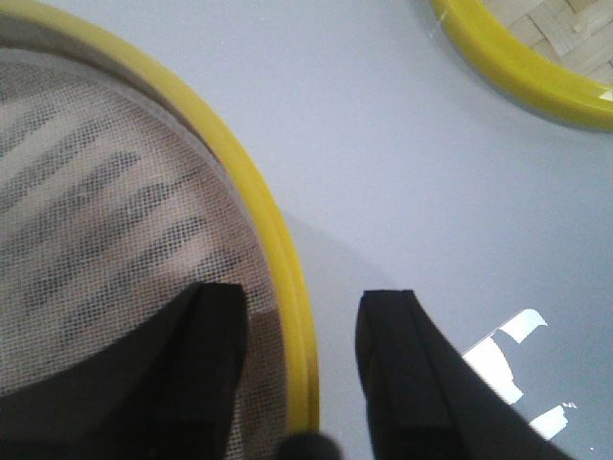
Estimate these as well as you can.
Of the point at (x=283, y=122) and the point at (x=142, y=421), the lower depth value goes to the point at (x=142, y=421).
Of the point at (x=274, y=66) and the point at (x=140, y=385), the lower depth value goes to the point at (x=140, y=385).
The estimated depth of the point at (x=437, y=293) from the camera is 0.232 m.
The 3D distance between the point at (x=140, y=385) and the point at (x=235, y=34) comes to 0.226 m.
